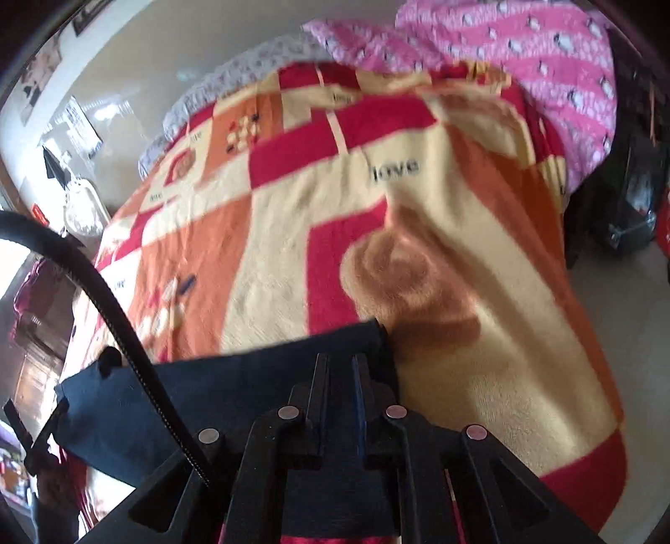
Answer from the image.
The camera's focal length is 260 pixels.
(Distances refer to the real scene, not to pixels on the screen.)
measured distance point x=389, y=134 to point x=526, y=318: 254 millimeters
which farther the pants near x=235, y=389 vs point x=393, y=160: point x=393, y=160
